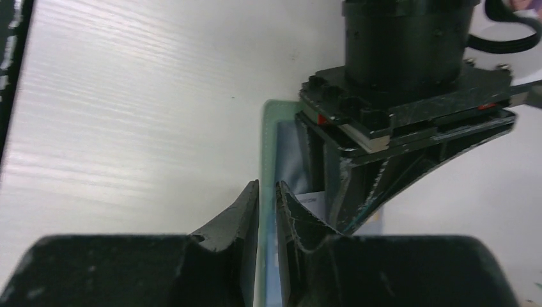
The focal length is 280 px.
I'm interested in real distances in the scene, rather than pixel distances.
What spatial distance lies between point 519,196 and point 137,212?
354mm

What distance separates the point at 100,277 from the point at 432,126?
0.450 ft

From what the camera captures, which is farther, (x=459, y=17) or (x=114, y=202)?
(x=114, y=202)

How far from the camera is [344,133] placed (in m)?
0.135

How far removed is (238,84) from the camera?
17.7 centimetres

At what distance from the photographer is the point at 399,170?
0.507 ft

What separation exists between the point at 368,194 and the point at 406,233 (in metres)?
0.111

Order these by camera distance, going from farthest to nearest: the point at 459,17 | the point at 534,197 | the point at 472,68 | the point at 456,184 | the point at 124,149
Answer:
the point at 534,197 > the point at 456,184 > the point at 124,149 > the point at 472,68 > the point at 459,17

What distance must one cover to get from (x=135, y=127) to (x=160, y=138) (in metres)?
0.015

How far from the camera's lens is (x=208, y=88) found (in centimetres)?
17.2

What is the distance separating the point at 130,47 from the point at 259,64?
7.7 cm

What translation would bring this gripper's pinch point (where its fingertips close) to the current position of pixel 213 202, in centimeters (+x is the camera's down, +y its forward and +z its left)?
(1.4, 3.0, 3.5)

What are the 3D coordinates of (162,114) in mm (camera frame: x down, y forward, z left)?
(-24, 164, 64)

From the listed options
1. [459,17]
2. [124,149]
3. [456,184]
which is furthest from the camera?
[456,184]

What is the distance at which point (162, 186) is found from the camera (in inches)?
6.62

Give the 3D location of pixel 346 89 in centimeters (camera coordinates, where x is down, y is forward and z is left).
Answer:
(-3.3, 13.9, -3.9)

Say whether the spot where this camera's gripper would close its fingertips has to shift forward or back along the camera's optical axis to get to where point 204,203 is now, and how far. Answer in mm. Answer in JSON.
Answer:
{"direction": "forward", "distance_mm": 28}

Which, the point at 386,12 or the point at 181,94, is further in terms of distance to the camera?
the point at 181,94

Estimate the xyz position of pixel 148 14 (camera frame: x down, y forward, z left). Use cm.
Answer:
(-8.0, 15.7, 6.9)

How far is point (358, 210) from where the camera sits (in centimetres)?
16.1

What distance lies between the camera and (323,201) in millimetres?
187

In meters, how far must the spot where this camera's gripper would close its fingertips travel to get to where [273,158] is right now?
0.042

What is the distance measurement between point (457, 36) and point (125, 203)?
189 millimetres

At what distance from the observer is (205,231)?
8.0 centimetres

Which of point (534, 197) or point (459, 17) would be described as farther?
point (534, 197)

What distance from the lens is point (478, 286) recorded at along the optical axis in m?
0.031

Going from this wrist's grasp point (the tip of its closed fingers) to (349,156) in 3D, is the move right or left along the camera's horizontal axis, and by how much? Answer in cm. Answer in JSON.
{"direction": "right", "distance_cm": 3.8}
